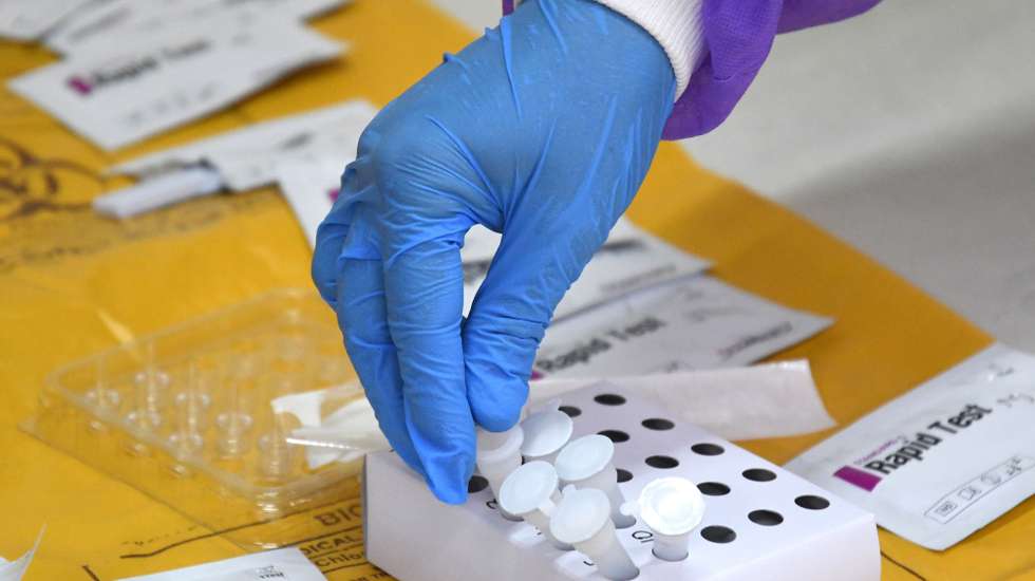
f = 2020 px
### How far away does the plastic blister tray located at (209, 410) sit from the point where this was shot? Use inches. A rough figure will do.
Approximately 28 inches

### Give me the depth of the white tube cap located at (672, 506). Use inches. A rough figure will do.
Approximately 22 inches

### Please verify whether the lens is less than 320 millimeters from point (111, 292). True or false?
False

